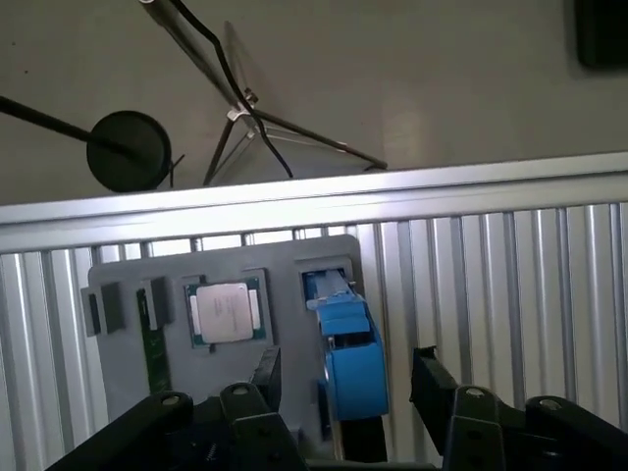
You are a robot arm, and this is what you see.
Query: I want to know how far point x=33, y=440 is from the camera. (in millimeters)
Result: 304 millimeters
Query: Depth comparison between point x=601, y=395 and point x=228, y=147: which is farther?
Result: point x=228, y=147
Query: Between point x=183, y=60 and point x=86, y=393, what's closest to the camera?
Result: point x=86, y=393
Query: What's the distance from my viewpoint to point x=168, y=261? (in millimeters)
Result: 287 millimeters
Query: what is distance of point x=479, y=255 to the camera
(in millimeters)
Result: 292 millimeters
